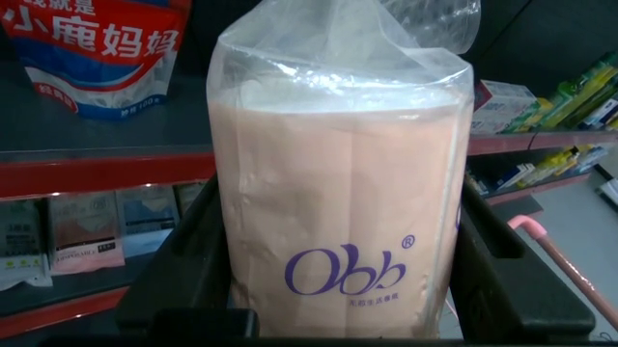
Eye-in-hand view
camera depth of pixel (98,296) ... 0.60 m.
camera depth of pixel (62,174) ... 0.31 m.
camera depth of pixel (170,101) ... 0.39 m.
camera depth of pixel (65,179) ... 0.31 m.
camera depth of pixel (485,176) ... 1.32 m.
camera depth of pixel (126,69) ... 0.31 m.
